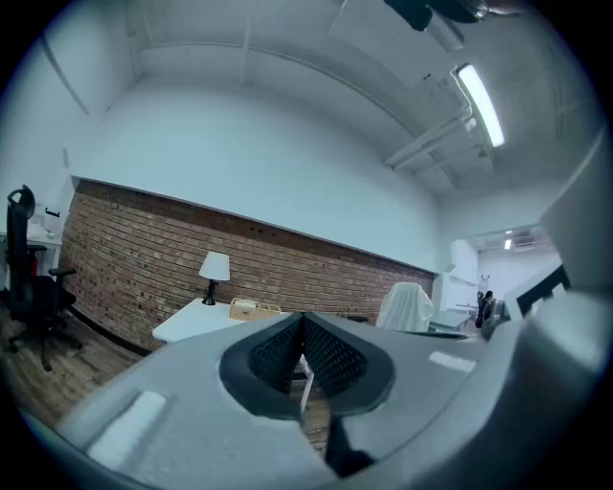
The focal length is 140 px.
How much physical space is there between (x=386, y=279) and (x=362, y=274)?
17.96 inches

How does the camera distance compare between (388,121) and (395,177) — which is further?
(395,177)

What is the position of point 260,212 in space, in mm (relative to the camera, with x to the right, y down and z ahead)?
(-347, -238, 1085)

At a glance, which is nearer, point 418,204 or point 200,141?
point 200,141

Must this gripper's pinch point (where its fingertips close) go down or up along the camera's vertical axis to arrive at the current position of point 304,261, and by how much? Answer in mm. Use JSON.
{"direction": "down", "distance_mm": 115}

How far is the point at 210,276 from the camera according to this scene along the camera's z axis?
2.645ft

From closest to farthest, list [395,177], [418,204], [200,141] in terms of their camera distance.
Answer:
[200,141], [395,177], [418,204]

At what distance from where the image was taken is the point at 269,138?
1.185 metres

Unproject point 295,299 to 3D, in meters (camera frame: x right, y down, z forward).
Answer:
(-0.083, 0.499, 1.246)

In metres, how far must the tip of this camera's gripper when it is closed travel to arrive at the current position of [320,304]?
1.340

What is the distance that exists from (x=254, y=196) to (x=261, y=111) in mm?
1030

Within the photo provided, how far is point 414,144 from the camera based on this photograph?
4.756ft

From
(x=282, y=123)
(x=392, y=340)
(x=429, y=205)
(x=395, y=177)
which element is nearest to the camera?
(x=392, y=340)

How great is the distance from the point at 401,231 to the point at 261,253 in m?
1.801

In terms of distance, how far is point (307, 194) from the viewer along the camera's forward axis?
4.146ft

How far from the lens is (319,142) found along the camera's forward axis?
4.597 feet

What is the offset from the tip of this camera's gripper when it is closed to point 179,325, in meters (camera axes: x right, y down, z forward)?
(-0.555, 0.308, 0.354)

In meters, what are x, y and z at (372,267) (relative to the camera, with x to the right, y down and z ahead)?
(0.811, 0.290, 1.641)

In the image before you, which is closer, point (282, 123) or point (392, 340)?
point (392, 340)

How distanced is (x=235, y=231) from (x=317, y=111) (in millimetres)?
1784

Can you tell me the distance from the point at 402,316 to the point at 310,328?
5.103 feet

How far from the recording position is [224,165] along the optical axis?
101.1 cm

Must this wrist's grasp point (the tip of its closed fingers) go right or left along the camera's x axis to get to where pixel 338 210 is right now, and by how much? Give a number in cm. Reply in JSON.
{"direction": "right", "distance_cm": 32.2}

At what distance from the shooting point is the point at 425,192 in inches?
90.92

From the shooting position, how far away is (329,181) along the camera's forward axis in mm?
1379

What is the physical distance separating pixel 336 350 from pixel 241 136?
157.1 cm

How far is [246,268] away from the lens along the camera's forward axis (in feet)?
3.700
